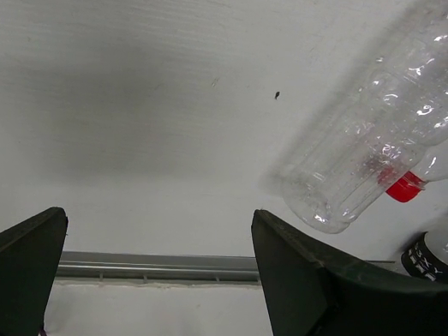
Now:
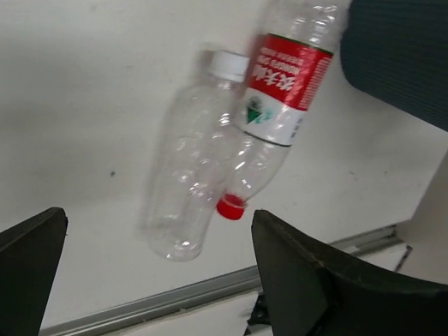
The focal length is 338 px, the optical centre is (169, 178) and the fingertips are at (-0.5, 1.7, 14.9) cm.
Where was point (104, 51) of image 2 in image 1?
out of view
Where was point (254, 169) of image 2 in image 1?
out of view
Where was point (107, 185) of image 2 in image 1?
[263, 109]
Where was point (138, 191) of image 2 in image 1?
[293, 129]
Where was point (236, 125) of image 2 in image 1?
out of view
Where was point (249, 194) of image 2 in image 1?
[432, 176]
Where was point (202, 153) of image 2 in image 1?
[399, 103]
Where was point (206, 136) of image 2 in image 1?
[420, 79]
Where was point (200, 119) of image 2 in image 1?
[422, 53]
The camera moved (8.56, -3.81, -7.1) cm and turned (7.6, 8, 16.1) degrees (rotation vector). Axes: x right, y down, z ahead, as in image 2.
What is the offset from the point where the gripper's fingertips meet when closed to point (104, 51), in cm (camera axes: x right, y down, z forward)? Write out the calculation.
In image 1: out of view, so can't triangulate
Estimated depth ≈ 27.3 cm
Right of the camera = (x − centre x) × depth / focal length = (104 − 169) × 27.3 / 338 = -5.2 cm
Down from the camera = (y − centre y) × depth / focal length = (51 − 178) × 27.3 / 338 = -10.3 cm
Offset = (right, down, depth) − fingertips = (-5.2, -10.3, 27.3) − (-0.5, 1.7, 14.9) = (-4.7, -12.0, 12.4) cm
Between the fingers? no
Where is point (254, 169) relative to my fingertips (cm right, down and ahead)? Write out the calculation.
In image 1: out of view, so can't triangulate
Estimated depth ≈ 33.6 cm
Right of the camera ≈ 8.6 cm
Down from the camera ≈ -0.9 cm
Offset = (right, down, depth) − fingertips = (8.6, -0.9, 33.6) − (-0.5, 1.7, 14.9) = (9.1, -2.6, 18.7) cm
Between the fingers? no
